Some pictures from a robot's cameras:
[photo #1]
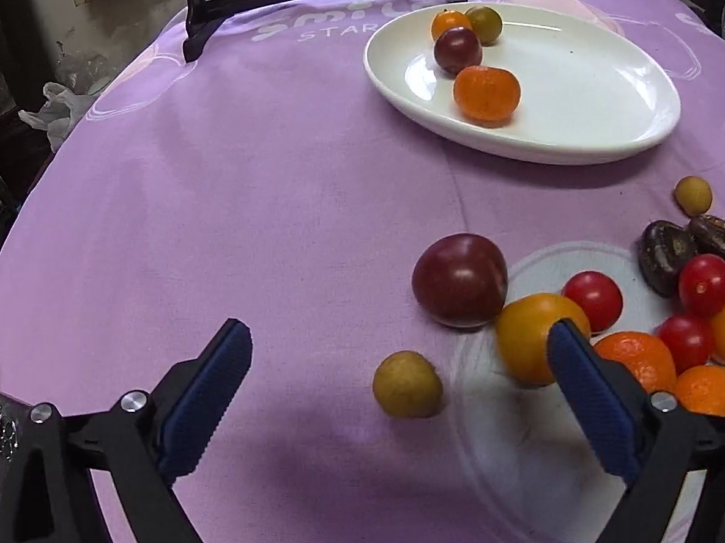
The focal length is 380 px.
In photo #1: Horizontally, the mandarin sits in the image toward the right.
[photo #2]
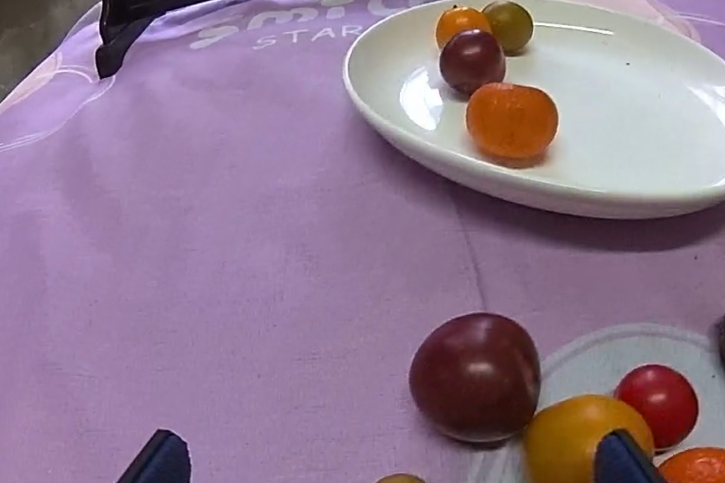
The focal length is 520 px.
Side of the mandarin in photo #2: right.
